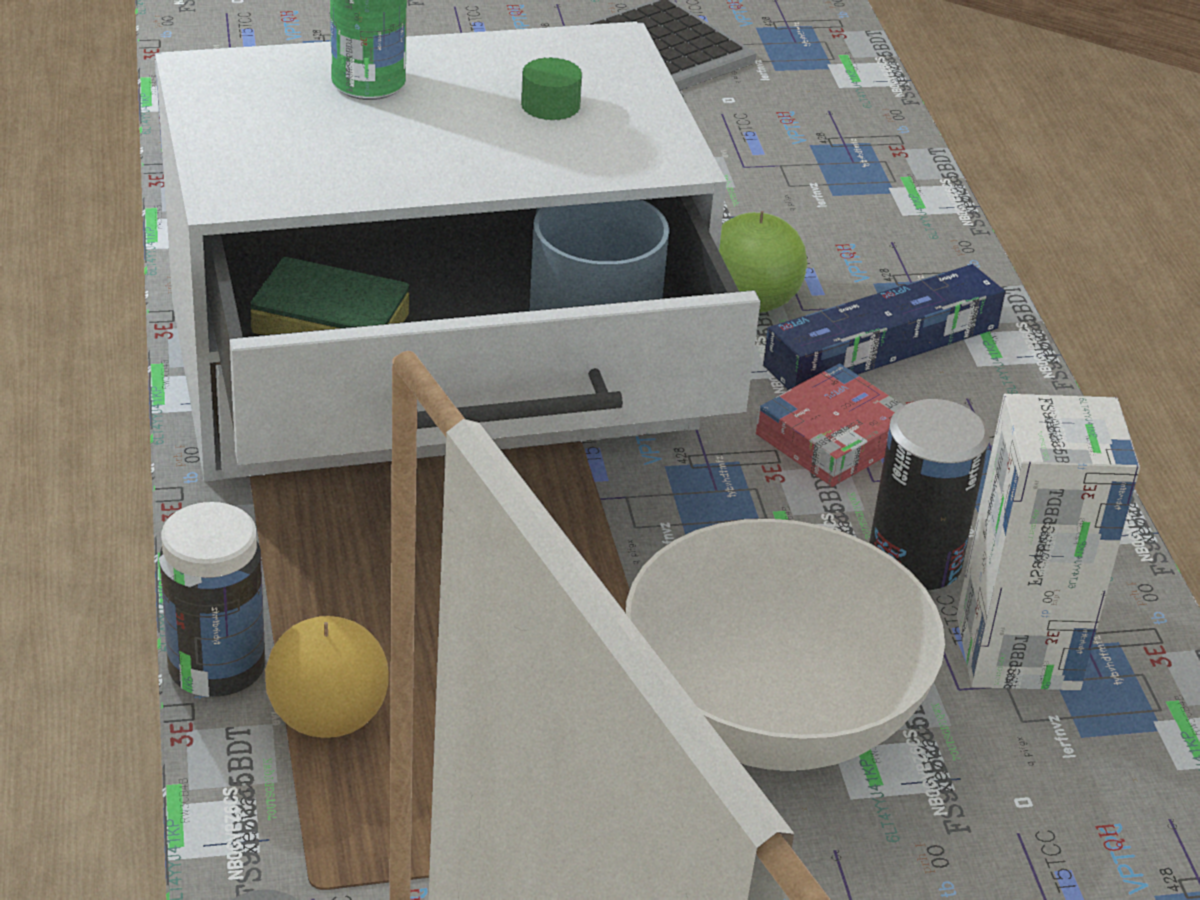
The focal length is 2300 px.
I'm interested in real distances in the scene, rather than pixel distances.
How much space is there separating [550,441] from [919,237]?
1.431ft

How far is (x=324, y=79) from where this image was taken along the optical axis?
164.2 cm

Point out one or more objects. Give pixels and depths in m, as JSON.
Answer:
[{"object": "jar", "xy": [212, 599], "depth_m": 1.396}, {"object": "can", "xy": [930, 489], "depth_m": 1.513}]

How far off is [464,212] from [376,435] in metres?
0.17

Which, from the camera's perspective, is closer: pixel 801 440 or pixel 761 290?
pixel 801 440

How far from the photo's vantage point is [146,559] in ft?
9.32

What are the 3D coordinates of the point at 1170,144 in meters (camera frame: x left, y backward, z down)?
(-0.937, -3.781, -0.502)

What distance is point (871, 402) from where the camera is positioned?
1.69 meters

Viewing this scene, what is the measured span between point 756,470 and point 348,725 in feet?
1.33

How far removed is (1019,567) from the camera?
1438 millimetres

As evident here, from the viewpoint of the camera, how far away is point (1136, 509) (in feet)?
5.44

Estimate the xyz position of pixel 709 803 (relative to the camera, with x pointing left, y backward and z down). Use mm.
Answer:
(-38, -809, 124)

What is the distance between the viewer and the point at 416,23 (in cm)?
215.7

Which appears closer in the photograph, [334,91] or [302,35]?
[334,91]

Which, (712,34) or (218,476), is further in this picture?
(712,34)

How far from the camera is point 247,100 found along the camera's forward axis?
1.61 metres

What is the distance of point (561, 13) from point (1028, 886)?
109.9 cm

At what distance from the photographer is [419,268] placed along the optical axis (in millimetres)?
1640
